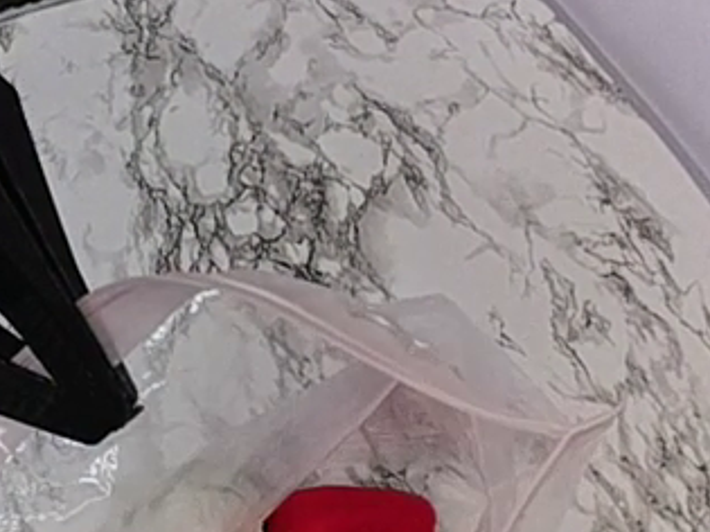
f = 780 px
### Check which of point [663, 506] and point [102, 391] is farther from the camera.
point [663, 506]

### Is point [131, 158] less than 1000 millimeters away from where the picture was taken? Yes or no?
yes

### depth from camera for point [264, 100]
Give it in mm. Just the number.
587

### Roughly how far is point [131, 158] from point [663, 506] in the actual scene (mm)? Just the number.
432

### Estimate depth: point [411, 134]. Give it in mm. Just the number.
577

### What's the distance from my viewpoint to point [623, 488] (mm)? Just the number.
440

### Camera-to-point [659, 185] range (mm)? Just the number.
566

